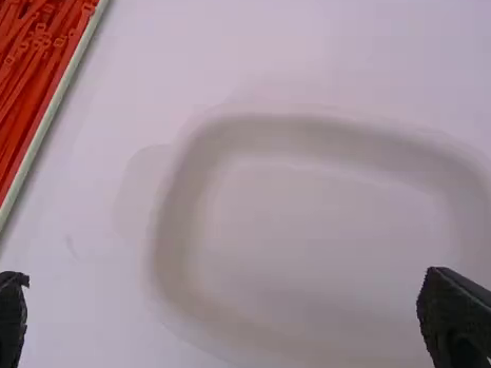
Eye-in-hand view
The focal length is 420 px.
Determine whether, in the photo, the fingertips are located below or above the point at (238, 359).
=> Above.
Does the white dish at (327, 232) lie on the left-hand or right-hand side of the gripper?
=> Right.
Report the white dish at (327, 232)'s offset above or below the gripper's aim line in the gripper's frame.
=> Down: 0.091 m.
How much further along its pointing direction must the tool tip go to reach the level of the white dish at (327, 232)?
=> 0.138 m.
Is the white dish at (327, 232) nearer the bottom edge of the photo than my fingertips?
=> No.
